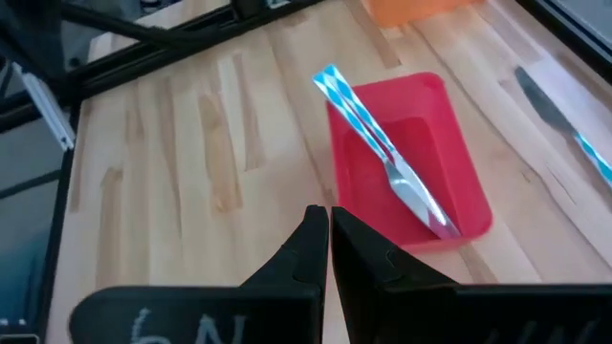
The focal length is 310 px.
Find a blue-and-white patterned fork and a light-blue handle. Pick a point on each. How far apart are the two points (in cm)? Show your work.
Blue-and-white patterned fork: at (408, 187), depth ≈ 32.3 cm
Light-blue handle: at (321, 80), depth ≈ 34.4 cm
Offset in the image plane ≈ 14.7 cm
Depth offset = 34.4 − 32.3 = 2.1 cm
Distance = √(offset in the image plane² + depth offset²) = √(14.7² + 2.1²) = 14.8 cm
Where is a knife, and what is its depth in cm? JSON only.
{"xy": [549, 113], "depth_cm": 34.9}
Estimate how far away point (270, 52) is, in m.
0.51
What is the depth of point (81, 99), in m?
0.58
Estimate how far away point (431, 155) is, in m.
0.36
